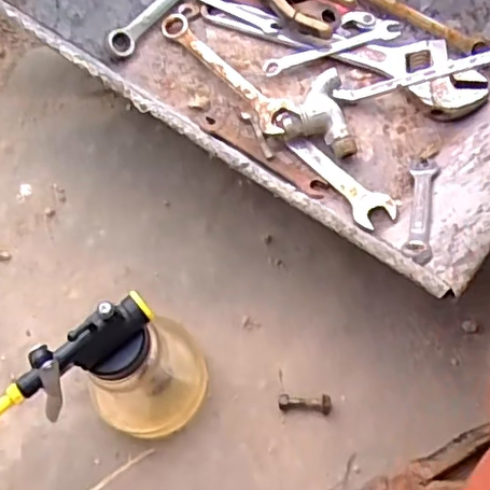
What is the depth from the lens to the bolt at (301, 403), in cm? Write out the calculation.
Edges: (278, 404), (332, 405)
Physical size across the line of sight ≈ 3.9 cm
Apparent size = √((332 − 278)² + (405 − 404)²) = 54 px
Focal length ≈ 650 px
Depth = focal length × physical size / apparent size = 650 × 3.9 / 54 = 46.9 cm
